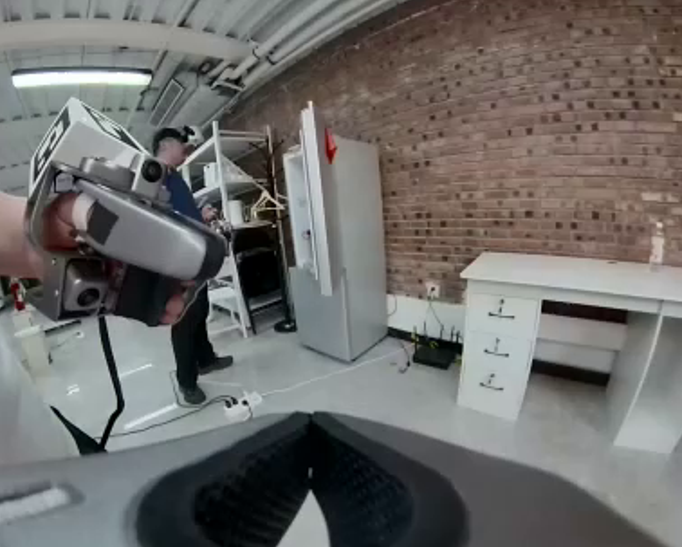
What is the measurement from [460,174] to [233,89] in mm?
2650

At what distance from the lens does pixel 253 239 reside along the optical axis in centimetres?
267.3

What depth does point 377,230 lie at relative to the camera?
2.031 metres

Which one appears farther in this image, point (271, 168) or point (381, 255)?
point (271, 168)

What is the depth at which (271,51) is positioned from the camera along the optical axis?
202.5cm

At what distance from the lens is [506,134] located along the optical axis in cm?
142.9

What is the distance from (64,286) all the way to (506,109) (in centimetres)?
198.1

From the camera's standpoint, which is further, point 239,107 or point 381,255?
point 239,107

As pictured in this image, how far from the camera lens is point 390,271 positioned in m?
2.230

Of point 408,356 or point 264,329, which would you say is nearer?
point 408,356

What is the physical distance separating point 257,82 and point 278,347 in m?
2.886

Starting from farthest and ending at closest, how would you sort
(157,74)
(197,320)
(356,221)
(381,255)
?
(157,74) > (381,255) > (356,221) > (197,320)

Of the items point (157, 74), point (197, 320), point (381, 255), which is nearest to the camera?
point (197, 320)

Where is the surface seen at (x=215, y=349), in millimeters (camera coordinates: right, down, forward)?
(-1112, 683, 2222)

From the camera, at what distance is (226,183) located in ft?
7.952

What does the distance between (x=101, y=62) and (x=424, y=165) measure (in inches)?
132.51

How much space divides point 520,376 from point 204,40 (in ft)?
11.030

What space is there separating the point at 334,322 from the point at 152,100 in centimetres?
392.9

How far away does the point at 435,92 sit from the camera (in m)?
1.617

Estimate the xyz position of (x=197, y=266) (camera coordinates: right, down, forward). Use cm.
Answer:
(-7.0, -0.4, 12.2)

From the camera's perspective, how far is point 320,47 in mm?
2052

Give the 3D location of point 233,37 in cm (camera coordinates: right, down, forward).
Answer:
(-101.1, -239.7, 210.0)

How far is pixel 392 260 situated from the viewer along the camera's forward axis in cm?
219.3
